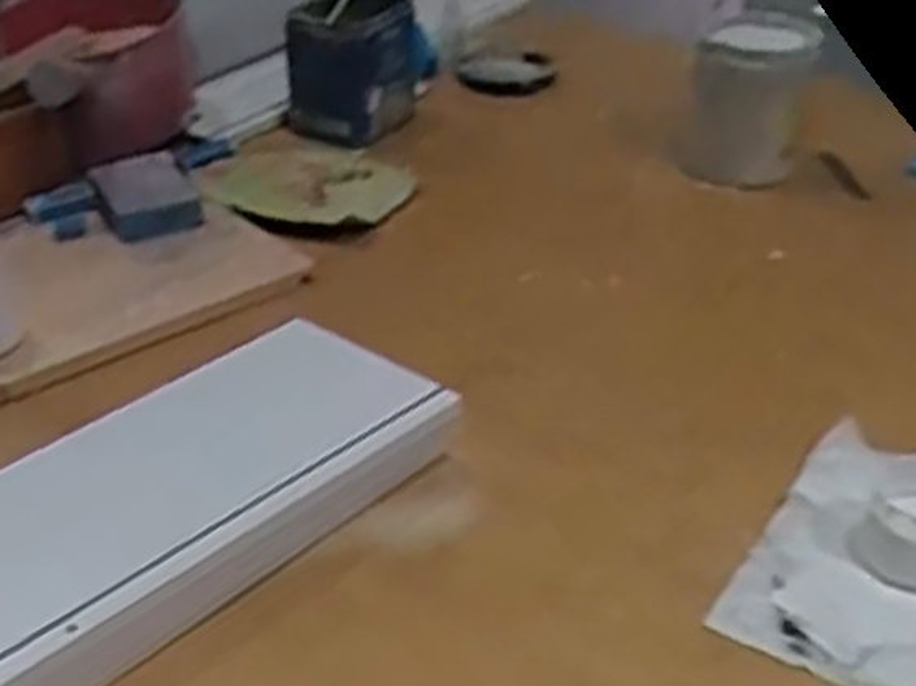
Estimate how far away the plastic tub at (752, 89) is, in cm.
100.6
